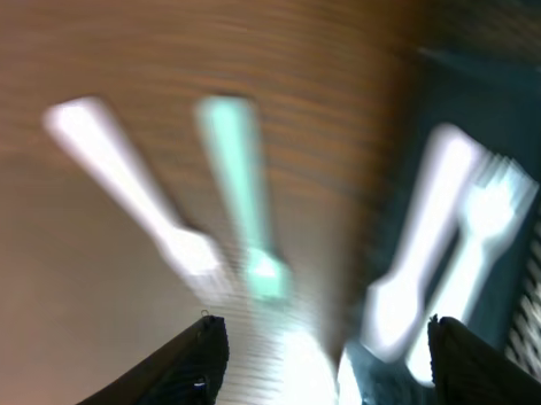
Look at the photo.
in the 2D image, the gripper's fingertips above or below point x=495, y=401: above
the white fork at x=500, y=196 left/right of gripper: right
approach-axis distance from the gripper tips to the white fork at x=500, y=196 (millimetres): 162
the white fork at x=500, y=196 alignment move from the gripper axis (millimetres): right 123; down 36
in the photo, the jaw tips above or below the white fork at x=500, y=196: below
